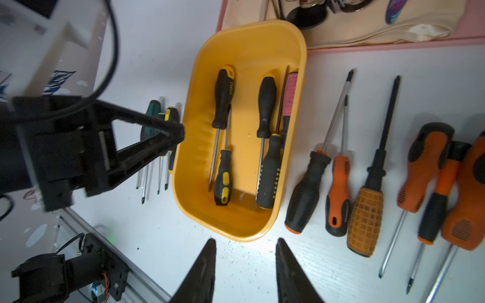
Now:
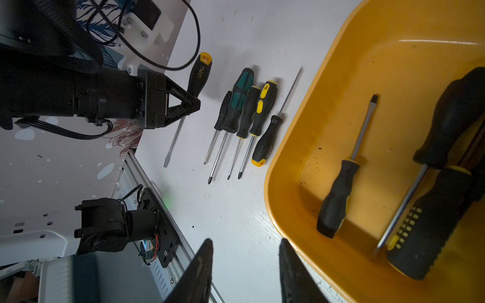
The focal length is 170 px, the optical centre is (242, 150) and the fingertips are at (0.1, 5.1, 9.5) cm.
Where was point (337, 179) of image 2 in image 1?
[220, 164]
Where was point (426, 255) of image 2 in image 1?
[269, 190]
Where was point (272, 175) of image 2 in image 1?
[177, 178]
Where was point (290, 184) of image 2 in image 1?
[200, 180]
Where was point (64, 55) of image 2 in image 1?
out of view
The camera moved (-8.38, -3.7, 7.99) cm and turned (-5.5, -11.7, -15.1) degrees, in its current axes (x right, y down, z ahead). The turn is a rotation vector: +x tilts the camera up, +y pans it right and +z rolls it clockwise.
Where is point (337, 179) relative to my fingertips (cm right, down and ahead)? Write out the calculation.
Same point in image 1: (220, 164)
Lens distortion: small
Without the rotation = (220, 164) rotated by (5.5, 11.7, 15.1) degrees = (254, 146)
Parallax in x = 254 - 337 = -83 px
Pixels from centre = 254 - 242 = 12 px
Depth = (focal length * move right - pixels from centre * move ahead) / parallax = (170 * (-8.38) - 12 * 7.99) / (-83) = (-1424.6 - 95.88) / (-83) = -1520.48 / (-83) = 18.3 cm
Right of the camera ~ 10.3 cm
Down from the camera ~ 2.9 cm
From the fingertips = (right, down, depth) - fingertips = (10.3, 2.9, 18.3) - (0.1, 5.1, 9.5) = (10.2, -2.2, 8.8) cm
Would the fingertips close on that exact spot? no
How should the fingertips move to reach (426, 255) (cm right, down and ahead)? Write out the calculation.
Same point in image 1: (269, 190)
Lens distortion: small
Without the rotation = (269, 190) rotated by (5.5, 11.7, 15.1) degrees = (295, 185)
Parallax in x = 295 - 426 = -131 px
Pixels from centre = 295 - 242 = 53 px
Depth = (focal length * move right - pixels from centre * move ahead) / parallax = (170 * (-8.38) - 53 * 7.99) / (-131) = (-1424.6 - 423.47) / (-131) = -1848.07 / (-131) = 14.1 cm
Right of the camera ~ 15.3 cm
Down from the camera ~ 8.2 cm
From the fingertips = (right, down, depth) - fingertips = (15.3, 8.2, 14.1) - (0.1, 5.1, 9.5) = (15.2, 3.1, 4.6) cm
Would the fingertips close on that exact spot? no
